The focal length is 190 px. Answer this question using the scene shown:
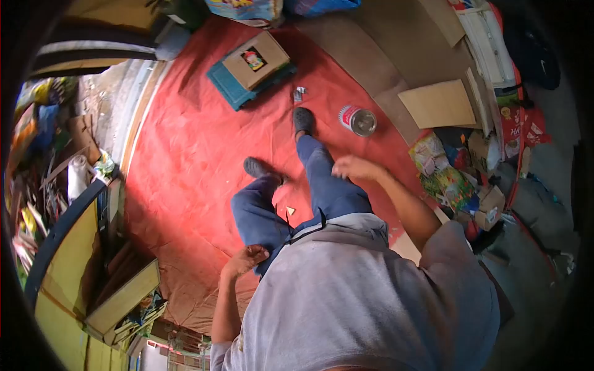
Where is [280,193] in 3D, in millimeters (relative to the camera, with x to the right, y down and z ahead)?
(-112, 40, 1351)

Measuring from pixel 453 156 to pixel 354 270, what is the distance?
1598mm

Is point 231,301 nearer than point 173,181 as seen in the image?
Yes

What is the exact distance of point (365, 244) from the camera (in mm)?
375

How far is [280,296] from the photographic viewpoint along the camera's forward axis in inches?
10.49

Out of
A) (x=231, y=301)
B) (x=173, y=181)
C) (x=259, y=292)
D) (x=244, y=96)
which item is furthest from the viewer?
(x=173, y=181)

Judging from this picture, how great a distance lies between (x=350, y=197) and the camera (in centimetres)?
53.9

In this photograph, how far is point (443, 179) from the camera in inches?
42.03

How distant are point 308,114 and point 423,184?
1.207m

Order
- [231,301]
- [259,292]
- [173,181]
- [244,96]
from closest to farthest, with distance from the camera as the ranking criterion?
[259,292]
[231,301]
[244,96]
[173,181]

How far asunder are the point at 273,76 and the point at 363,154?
837mm

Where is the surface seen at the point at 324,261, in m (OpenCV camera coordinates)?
(0.045, 0.118, 0.288)

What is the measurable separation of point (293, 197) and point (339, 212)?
917 millimetres

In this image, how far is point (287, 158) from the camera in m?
1.216

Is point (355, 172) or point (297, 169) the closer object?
point (355, 172)

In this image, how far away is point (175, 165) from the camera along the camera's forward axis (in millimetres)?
1095

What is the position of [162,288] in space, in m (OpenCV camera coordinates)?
(-1.686, 1.262, 1.706)

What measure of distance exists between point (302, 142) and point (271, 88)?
35.2cm

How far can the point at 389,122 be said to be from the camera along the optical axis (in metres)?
1.189

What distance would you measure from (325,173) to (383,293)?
481 mm

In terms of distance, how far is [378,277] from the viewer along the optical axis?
0.686ft

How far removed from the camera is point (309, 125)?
3.671 ft

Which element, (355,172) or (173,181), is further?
(173,181)
